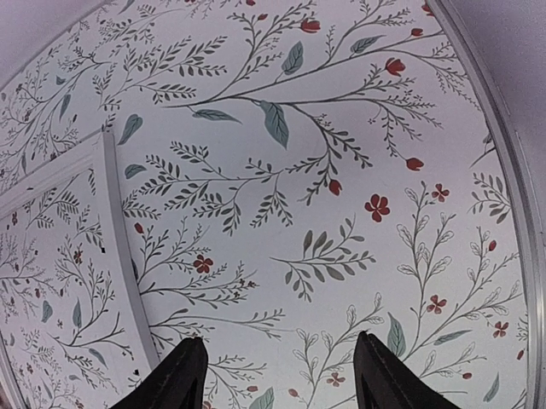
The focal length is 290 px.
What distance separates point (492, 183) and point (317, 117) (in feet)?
0.443

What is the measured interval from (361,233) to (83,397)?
333 millimetres

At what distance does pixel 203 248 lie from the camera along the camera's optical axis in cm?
20.4

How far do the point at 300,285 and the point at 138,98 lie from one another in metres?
0.206

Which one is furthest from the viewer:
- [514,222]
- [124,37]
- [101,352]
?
[124,37]

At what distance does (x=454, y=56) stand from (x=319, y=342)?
0.773 ft

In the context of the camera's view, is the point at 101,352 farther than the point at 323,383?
Yes

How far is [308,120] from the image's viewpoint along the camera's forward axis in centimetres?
19.5

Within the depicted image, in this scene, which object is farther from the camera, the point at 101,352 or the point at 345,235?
the point at 101,352

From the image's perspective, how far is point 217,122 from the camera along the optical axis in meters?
0.209

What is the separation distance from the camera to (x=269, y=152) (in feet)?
0.654

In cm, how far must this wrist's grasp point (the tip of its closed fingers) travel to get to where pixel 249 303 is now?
10.3

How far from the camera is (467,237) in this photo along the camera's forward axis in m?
0.167

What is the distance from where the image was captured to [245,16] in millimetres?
214

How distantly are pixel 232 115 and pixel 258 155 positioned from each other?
0.038 meters

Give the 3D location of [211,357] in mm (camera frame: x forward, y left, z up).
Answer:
(196, 48, -117)

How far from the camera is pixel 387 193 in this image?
0.594 feet

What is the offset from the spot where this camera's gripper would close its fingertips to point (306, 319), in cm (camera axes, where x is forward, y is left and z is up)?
(9.2, -2.0, -2.7)

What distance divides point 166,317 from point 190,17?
26.3 cm

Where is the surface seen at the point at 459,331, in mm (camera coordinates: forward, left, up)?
(162, -130, -91)

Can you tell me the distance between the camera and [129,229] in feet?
0.717

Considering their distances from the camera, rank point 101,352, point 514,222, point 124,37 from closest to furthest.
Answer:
point 514,222
point 101,352
point 124,37

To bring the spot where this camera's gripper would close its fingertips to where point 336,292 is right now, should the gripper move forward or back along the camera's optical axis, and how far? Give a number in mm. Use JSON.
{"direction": "forward", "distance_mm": 89}

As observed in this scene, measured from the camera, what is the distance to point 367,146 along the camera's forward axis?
0.610 feet

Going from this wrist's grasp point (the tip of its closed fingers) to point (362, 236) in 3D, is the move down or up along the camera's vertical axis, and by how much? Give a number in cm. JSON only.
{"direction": "up", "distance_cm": 3.0}

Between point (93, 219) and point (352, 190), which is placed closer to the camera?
point (352, 190)

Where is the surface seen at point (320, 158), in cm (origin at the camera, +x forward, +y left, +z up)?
(19.2, -3.1, 2.9)
